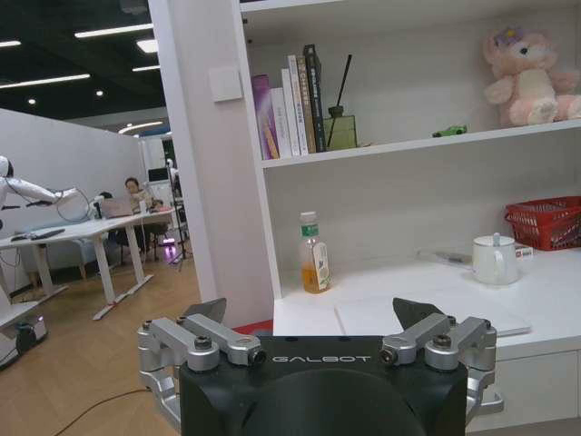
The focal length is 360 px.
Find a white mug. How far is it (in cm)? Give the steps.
Pixel: (495, 259)
Opposite edges: (489, 235), (499, 286)
Apparent size = √((499 - 489)² + (286 - 235)²) = 52 px
Real size ≈ 12.0 cm
Depth = focal length × real size / apparent size = 360 × 12.0 / 52 = 83.1 cm
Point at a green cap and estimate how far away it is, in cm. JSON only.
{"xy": [309, 217], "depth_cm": 88.0}
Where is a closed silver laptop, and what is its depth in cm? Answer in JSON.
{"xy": [373, 313], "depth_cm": 72.3}
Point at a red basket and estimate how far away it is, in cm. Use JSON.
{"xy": [546, 222], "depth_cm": 95.3}
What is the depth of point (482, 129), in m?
1.07
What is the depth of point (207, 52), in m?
1.02
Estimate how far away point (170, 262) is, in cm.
446.2
